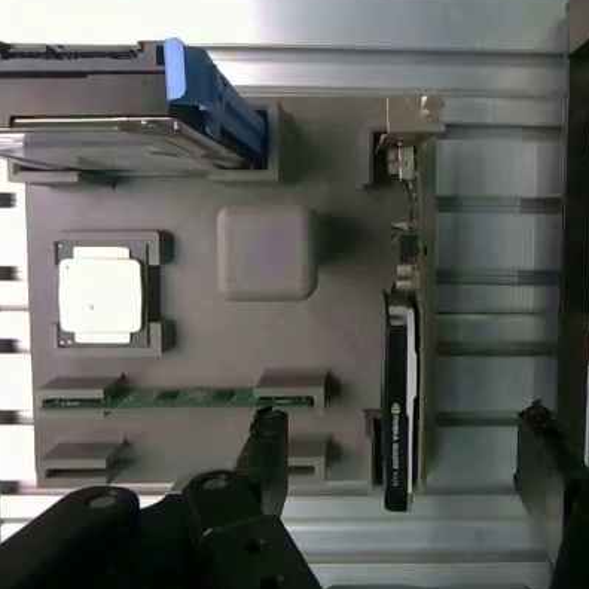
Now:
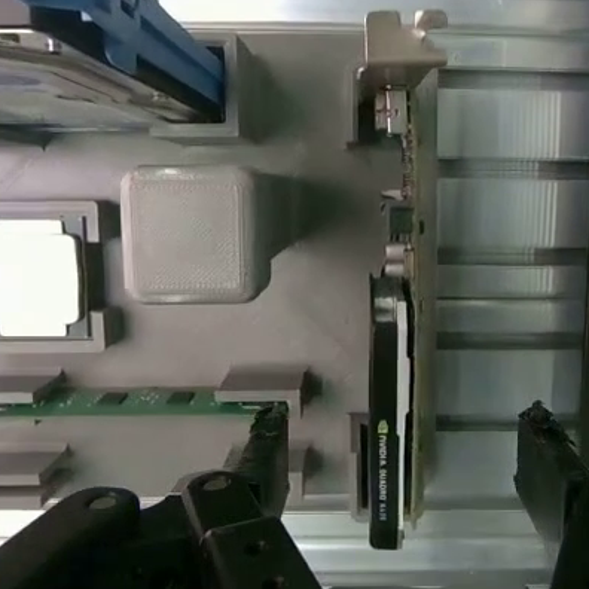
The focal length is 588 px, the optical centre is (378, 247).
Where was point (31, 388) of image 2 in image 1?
[102, 386]
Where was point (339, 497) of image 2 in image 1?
[355, 483]
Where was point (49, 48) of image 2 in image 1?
[174, 127]
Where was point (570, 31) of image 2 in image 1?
[542, 93]
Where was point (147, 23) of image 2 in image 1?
[228, 103]
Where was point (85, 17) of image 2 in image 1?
[201, 108]
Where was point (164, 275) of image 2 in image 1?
[248, 281]
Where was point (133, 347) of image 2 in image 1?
[183, 353]
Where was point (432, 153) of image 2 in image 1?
[432, 192]
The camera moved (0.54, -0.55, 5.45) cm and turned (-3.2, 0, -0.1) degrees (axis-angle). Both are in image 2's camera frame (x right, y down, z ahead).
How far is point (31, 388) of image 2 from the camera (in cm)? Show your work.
Match in image 1: (102, 386)
Lens distortion: small
Corrected for the turn = (102, 386) rotated by (3.2, 0, 0.1) degrees = (105, 351)
Disparity in x = 105 − 31 = 74 px
Pixels from centre = 105 − 378 = -273 px
Depth = (focal length × move right − pixels from centre × move ahead) ÷ disparity = (588 × 0.54 − (-273) × 5.45) ÷ 74 = (317.52 − (-1487.85)) ÷ 74 = 1805.37 ÷ 74 = 24.4 cm
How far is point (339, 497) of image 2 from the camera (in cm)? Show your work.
Match in image 1: (355, 483)
Lens distortion: small
Corrected for the turn = (355, 483) rotated by (3.2, 0, 0.1) degrees = (355, 446)
Disparity in y = 446 − 497 = -51 px
Pixels from centre = 446 − 247 = 199 px
Depth = (focal length × move down − pixels from centre × move ahead) ÷ disparity = (588 × (-0.55) − 199 × 5.45) ÷ (-51) = (-323.4 − 1084.55) ÷ (-51) = -1407.95 ÷ (-51) = 27.6 cm
